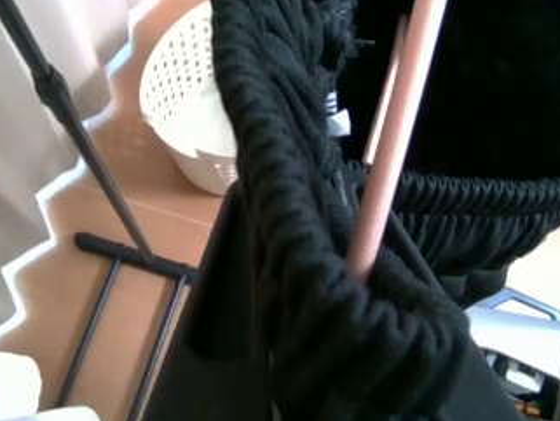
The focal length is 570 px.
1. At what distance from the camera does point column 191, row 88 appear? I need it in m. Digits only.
1.44
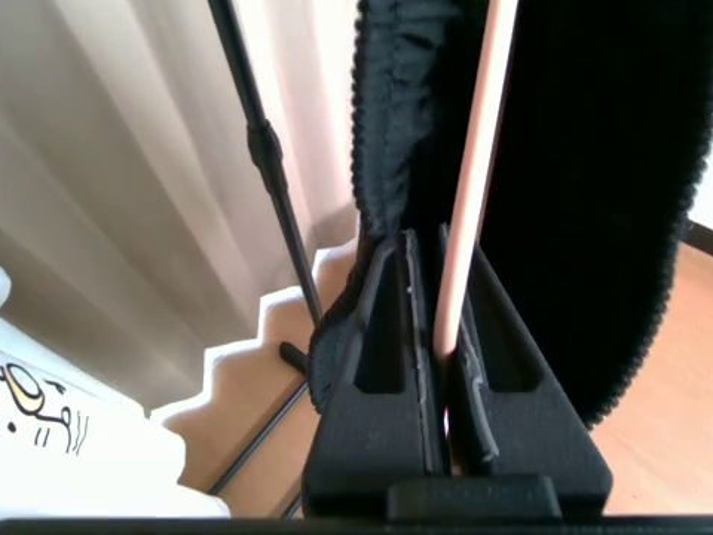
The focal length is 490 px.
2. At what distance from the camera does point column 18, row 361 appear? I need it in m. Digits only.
0.48
